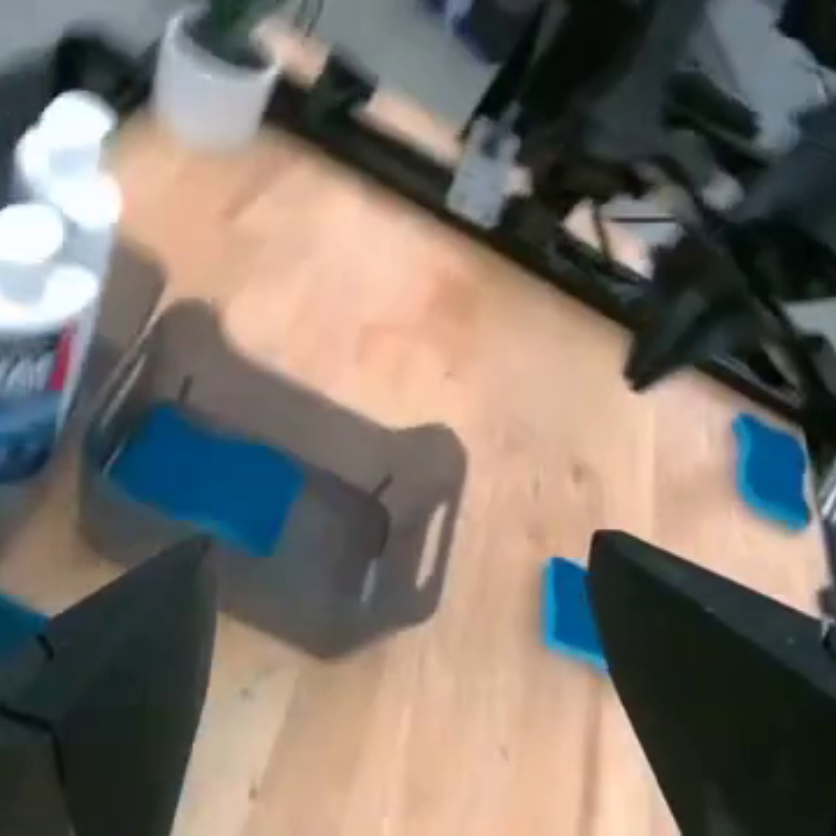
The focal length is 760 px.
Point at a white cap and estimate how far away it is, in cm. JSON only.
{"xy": [22, 235], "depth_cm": 27.6}
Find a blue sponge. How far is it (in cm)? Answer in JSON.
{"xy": [774, 460], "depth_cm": 69.6}
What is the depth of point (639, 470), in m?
0.628
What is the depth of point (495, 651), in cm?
47.3
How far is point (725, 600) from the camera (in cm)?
8.0
